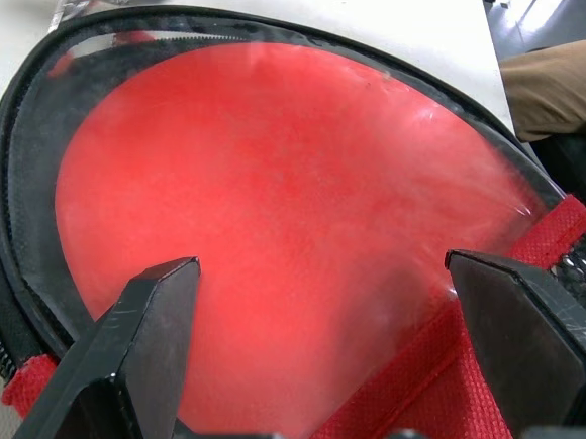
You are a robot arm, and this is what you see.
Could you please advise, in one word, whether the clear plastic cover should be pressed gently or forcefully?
Gently
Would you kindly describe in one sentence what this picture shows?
Two dark gripper fingers are in front of a rounded red object, which looks like a table tennis paddle, under the clear cover of a black-edged case with red mesh fabric.
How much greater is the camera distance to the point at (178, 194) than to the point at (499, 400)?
Approximately 4.1 centimetres
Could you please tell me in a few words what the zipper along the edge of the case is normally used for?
Opening and closing the case
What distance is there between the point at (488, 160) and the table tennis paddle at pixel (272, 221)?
Approximately 9.6 centimetres
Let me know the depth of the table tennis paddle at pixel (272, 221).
Approximately 12.5 centimetres
